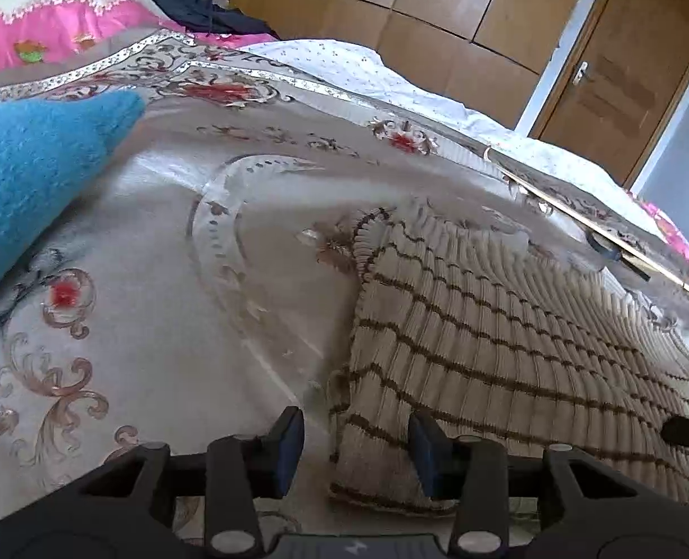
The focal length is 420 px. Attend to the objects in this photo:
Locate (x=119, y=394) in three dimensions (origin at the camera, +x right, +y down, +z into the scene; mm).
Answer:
(-89, 43, 144)

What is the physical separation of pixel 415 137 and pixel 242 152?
1.081 ft

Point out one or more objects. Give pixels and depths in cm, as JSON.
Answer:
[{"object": "wooden stick", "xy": [594, 229], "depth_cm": 59.7}, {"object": "striped knit garment", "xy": [493, 335], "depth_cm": 21.5}, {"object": "floral bedspread", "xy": [139, 279], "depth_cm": 19.5}]

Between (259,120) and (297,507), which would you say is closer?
(297,507)

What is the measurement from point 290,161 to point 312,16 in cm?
194.9

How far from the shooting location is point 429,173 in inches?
20.25

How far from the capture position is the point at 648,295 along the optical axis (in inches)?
18.05

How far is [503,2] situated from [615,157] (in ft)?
4.777

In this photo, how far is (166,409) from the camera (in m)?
0.147

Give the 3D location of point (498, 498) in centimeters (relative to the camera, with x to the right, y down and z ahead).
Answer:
(2.9, 4.1, 6.8)

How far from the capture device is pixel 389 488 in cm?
14.4

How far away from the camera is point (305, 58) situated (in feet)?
2.770

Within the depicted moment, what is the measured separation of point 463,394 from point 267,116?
1.395 feet

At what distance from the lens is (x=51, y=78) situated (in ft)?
1.329

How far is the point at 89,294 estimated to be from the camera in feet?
0.573

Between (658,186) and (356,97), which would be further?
(658,186)

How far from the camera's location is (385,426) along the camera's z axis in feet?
0.531

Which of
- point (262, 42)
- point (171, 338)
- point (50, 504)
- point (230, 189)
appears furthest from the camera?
point (262, 42)
